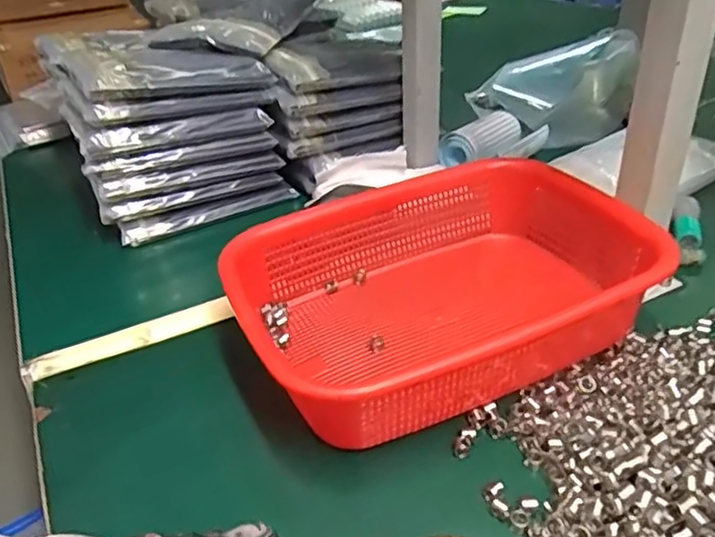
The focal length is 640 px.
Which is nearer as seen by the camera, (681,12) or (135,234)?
(681,12)

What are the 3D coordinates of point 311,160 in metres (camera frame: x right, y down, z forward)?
(-0.052, -0.120, 0.706)

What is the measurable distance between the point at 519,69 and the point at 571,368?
55.6 cm

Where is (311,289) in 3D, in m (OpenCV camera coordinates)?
(-0.039, 0.018, 0.528)

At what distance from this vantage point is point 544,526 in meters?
0.34

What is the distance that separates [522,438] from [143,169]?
1.462 ft

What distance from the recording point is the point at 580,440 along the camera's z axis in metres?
0.37

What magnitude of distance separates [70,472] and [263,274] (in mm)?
194

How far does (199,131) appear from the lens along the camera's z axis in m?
0.65

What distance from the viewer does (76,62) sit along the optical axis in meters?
0.69

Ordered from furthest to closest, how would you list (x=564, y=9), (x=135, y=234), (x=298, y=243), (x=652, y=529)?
(x=564, y=9) → (x=135, y=234) → (x=298, y=243) → (x=652, y=529)

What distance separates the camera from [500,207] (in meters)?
0.56

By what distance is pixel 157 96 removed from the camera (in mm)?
621

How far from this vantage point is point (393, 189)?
53.9 cm

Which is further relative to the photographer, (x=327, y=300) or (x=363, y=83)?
(x=363, y=83)

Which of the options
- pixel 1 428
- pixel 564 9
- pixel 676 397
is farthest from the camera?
pixel 1 428

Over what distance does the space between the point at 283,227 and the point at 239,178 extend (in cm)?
20.5

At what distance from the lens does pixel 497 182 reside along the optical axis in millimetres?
553

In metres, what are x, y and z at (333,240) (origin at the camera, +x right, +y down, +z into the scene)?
(-0.020, -0.024, 0.526)

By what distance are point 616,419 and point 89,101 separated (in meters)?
0.52

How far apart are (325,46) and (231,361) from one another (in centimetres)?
48.2

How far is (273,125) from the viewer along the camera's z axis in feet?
2.21

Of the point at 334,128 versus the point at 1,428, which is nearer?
the point at 334,128
